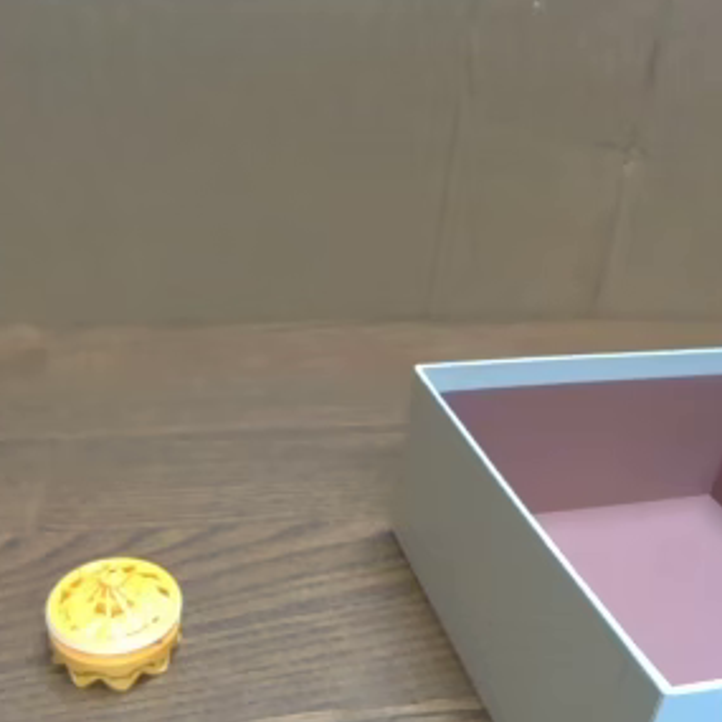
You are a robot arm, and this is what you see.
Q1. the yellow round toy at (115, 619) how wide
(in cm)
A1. 5.0 centimetres

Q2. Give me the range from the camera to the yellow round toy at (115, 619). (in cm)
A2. 31.1 centimetres

